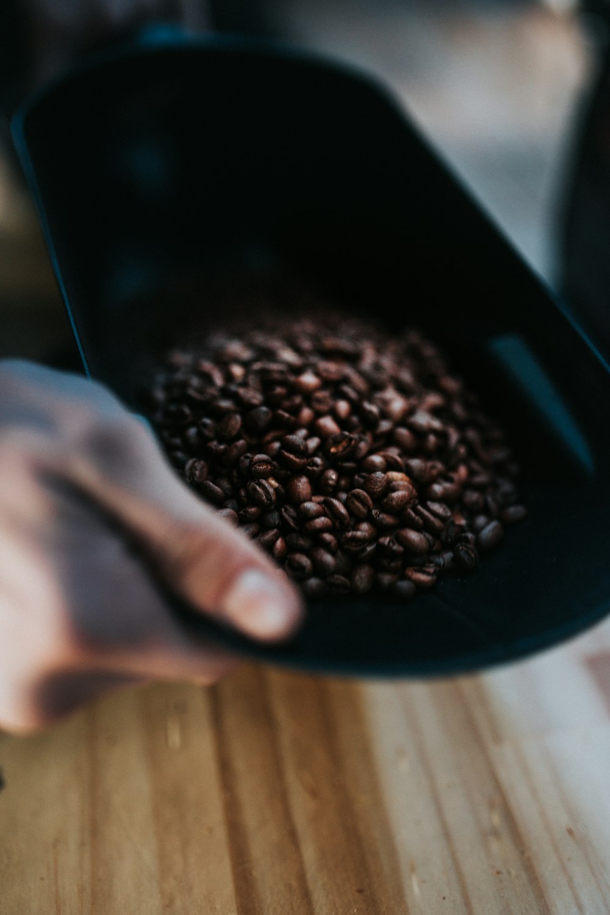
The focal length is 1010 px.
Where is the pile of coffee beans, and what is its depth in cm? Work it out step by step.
Location: (339, 453)
Opposite edges: (155, 376), (520, 519)
Size in pixels = √((520 - 155)² + (519 - 376)²) = 392 px
Physical size ≈ 14.0 cm
Distance from the camera = focal length · physical size / size in pixels = 1010 · 14.0 / 392 = 36.1 cm
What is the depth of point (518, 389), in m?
0.40
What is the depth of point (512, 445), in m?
0.40
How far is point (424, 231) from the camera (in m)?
0.47
